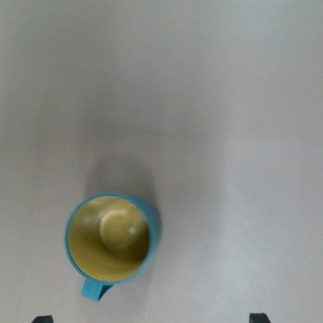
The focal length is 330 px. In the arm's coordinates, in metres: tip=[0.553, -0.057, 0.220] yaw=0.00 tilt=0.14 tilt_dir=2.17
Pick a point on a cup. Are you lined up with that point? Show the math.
Cup: pixel (111, 239)
Going straight down, the gripper lands at: (178, 250)
Gap right in the image ≈ -0.077 m
Gap up in the image ≈ 0.013 m
Image right, in the arm's axes = (cos(yaw), sin(yaw)) = (cos(0.00), sin(0.00)) = (1.000, 0.000)
Image up, in the arm's axes = (-sin(yaw), cos(yaw)) = (0.000, 1.000)
Move = gap right × image right + gap up × image up = -0.077 × (1.000, 0.000) + 0.013 × (0.000, 1.000) = (-0.077, 0.013) m
New position = tip + move = (0.553, -0.057) + (-0.077, 0.013) = (0.476, -0.044) m
Distance to move = √((-0.077)² + 0.013²) = 0.078 m
Lined up (within 0.02 m)? 0.078 ≥ 0.02, so no
